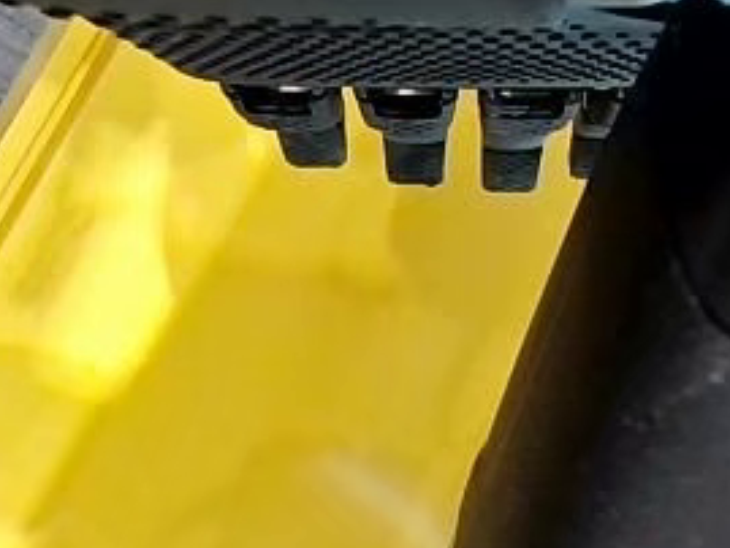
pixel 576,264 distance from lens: 0.072 m
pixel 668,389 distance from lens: 0.064 m
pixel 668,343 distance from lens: 0.062 m
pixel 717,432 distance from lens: 0.063 m
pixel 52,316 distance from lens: 0.381 m
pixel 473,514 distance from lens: 0.093 m
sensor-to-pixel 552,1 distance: 0.067 m
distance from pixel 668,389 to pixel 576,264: 0.014 m
